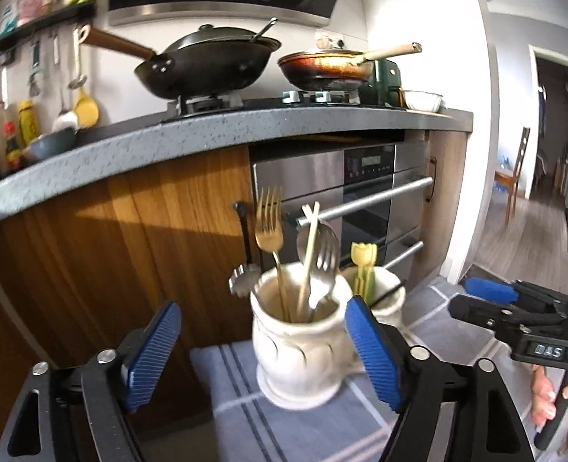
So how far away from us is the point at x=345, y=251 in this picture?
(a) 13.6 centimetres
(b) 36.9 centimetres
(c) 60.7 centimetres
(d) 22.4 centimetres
(c)
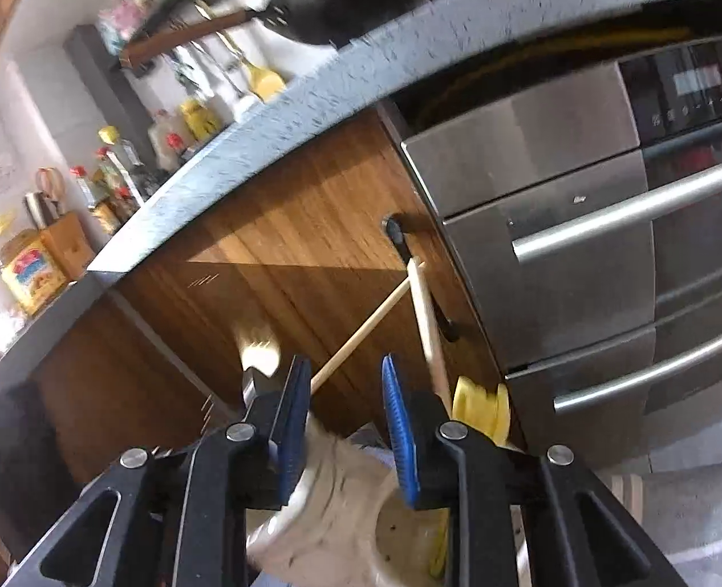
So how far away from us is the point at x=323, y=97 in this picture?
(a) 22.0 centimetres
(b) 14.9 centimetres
(a)
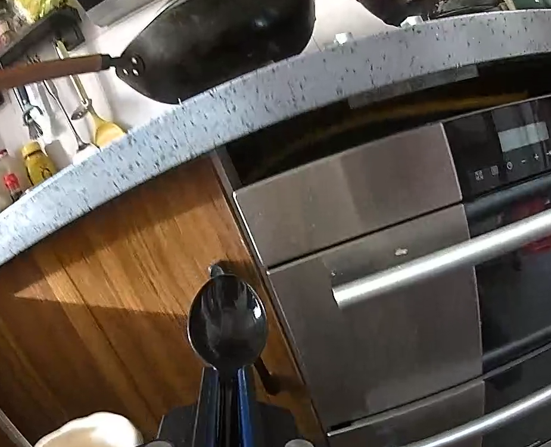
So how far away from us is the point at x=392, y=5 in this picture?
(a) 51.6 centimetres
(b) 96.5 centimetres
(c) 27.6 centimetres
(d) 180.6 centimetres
(a)
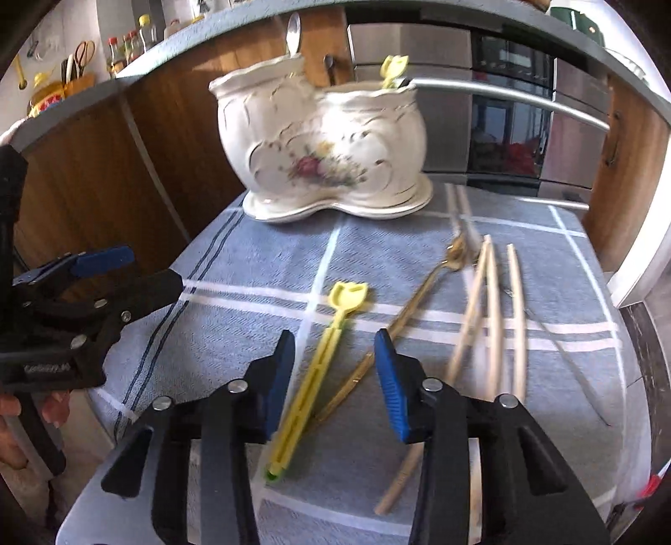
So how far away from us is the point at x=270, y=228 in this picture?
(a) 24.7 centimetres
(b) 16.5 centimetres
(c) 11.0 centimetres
(a)
